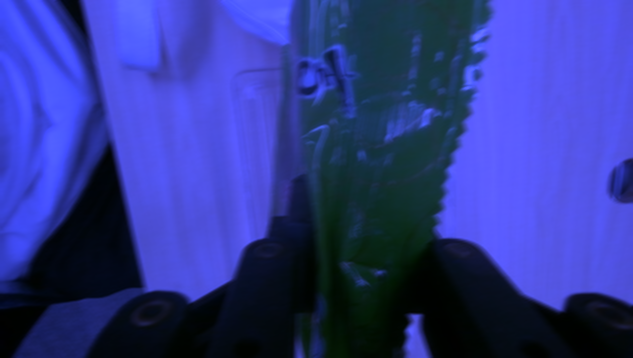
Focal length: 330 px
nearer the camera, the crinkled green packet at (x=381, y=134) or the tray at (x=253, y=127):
the crinkled green packet
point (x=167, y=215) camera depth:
30.9 cm
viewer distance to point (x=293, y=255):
7.1 cm
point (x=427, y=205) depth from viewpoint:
7.0 cm
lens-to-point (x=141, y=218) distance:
30.7 cm
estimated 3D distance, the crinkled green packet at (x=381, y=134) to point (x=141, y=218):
30.5 cm
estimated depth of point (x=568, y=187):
34.0 cm
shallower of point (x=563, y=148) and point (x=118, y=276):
point (x=563, y=148)
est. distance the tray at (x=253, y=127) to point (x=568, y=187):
33.1 cm
